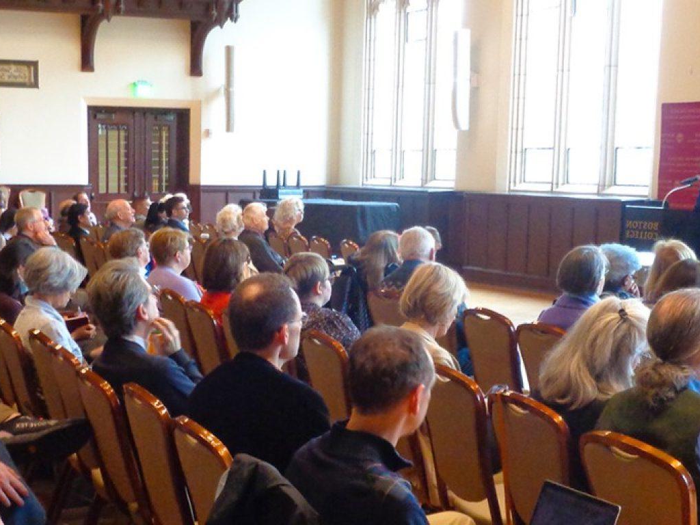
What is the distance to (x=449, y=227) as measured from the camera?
13503mm

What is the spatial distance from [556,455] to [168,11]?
41.9 feet

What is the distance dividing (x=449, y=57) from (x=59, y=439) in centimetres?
1147

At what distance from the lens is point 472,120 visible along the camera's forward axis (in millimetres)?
13343

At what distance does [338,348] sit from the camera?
359cm

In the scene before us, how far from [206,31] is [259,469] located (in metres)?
13.6

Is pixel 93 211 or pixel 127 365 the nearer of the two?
pixel 127 365

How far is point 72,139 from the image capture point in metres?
14.4

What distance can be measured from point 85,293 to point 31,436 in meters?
2.41

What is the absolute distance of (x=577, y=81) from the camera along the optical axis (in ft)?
40.4

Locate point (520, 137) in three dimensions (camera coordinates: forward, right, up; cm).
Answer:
(1282, 205, 151)

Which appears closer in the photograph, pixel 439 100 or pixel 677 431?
pixel 677 431

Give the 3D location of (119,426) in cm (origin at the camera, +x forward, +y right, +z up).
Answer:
(287, -65, -46)

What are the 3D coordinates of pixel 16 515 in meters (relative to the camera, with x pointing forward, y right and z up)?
(2.34, -0.77, -0.59)

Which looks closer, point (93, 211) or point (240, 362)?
point (240, 362)

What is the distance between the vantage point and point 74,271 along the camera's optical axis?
408 cm

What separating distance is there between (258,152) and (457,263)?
3.93 m

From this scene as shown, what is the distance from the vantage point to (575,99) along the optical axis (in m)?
12.3

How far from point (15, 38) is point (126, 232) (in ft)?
30.0

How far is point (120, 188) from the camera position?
1523 cm

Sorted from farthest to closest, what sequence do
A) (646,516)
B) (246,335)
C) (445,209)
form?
1. (445,209)
2. (246,335)
3. (646,516)

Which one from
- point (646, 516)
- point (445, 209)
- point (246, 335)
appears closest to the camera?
point (646, 516)

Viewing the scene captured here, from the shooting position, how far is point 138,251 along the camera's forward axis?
5862 millimetres
